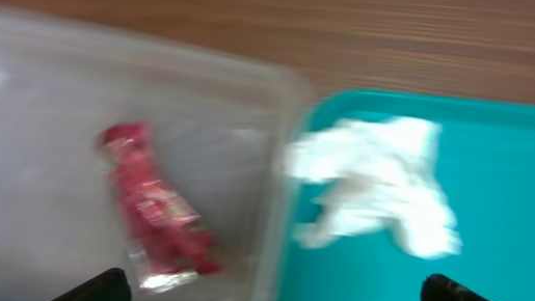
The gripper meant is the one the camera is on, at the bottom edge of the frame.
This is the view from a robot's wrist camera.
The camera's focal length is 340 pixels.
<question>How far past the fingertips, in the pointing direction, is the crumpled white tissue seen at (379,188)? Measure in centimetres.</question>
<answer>14.0 cm</answer>
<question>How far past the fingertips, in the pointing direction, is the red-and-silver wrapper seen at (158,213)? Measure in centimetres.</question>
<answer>15.0 cm</answer>
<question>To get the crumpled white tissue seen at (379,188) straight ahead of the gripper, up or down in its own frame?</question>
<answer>Down</answer>
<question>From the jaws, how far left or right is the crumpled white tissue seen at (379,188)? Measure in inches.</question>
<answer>2.9 in right</answer>
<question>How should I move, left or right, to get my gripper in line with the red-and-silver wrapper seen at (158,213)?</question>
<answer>Left</answer>
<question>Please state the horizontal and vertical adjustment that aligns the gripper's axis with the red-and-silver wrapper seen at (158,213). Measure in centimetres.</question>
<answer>9.2 cm left, 7.5 cm down</answer>
